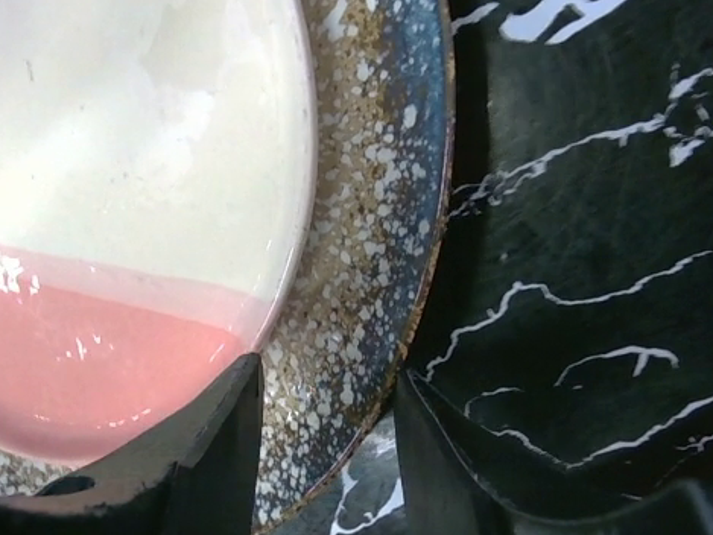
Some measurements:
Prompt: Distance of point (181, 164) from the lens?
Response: About 0.171 m.

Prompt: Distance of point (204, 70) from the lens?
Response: About 0.164 m.

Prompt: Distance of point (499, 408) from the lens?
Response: About 0.157 m.

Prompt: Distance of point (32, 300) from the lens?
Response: About 0.197 m.

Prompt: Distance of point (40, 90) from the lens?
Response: About 0.184 m.

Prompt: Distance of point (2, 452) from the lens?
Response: About 0.203 m.

